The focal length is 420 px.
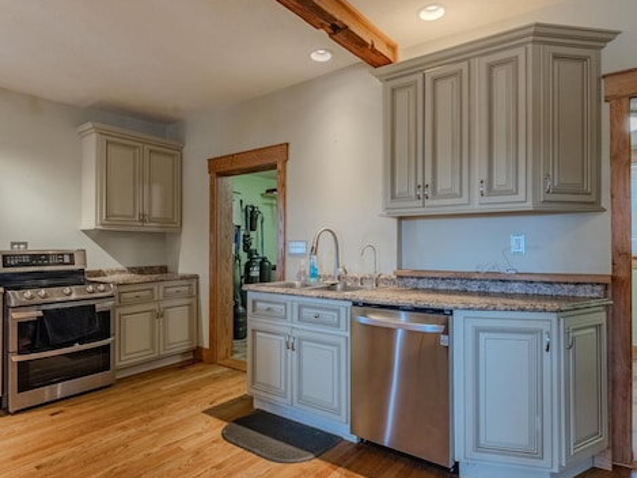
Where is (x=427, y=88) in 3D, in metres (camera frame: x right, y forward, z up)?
(0.70, 2.66, 0.96)

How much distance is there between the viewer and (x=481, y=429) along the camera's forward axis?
7.01ft

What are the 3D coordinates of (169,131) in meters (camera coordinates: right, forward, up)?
(-1.73, 4.86, 1.25)

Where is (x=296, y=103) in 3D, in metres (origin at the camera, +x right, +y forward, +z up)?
(-0.19, 3.69, 1.20)

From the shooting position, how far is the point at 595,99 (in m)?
2.33

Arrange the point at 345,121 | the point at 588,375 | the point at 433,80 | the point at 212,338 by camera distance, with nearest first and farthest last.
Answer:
the point at 588,375 → the point at 433,80 → the point at 345,121 → the point at 212,338

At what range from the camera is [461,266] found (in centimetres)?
281

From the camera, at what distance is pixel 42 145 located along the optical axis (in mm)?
3952

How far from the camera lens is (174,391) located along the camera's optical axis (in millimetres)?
3532

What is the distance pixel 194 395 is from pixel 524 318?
2.60 metres

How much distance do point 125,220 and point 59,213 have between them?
0.59 m

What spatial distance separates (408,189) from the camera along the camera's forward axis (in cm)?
275

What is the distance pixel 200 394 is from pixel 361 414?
158cm

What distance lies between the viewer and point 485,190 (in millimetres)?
2446

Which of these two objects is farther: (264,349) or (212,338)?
(212,338)

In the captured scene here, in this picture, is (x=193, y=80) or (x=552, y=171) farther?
(x=193, y=80)

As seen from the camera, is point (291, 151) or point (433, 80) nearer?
point (433, 80)

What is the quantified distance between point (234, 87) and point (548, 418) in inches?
135

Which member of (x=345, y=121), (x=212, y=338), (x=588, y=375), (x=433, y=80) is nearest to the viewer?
(x=588, y=375)

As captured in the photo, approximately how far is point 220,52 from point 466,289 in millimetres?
2449

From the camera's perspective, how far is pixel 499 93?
2407 mm

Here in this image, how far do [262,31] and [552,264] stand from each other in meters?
2.38

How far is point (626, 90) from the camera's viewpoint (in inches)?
89.2
